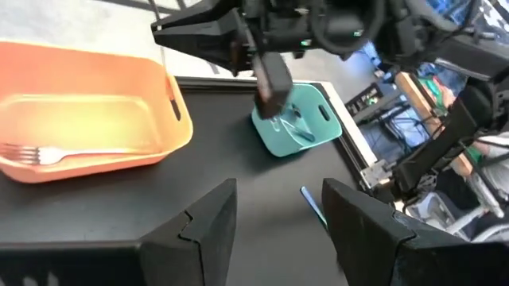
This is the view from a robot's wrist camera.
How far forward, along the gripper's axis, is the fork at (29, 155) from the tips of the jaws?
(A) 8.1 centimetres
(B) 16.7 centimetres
B
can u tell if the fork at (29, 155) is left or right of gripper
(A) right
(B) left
B
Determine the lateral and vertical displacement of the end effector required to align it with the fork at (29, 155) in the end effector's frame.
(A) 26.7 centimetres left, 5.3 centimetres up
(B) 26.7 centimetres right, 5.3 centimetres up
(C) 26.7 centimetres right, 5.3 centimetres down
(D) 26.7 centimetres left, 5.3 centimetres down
D
